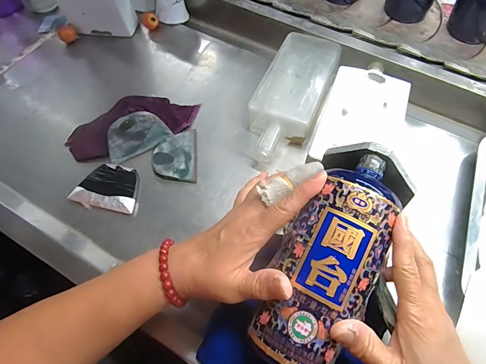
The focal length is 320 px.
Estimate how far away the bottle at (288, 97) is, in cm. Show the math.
Edges: (314, 36), (262, 162)
True size ≈ 19.4 cm
Size in pixels = √((314 - 262)² + (162 - 36)²) = 136 px
Depth = focal length · true size / size in pixels = 320 · 19.4 / 136 = 45.6 cm
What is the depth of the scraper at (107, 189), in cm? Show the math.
Edges: (67, 196), (135, 208)
True size ≈ 9.0 cm
Size in pixels = √((135 - 67)² + (208 - 196)²) = 69 px
Depth = focal length · true size / size in pixels = 320 · 9.0 / 69 = 41.7 cm
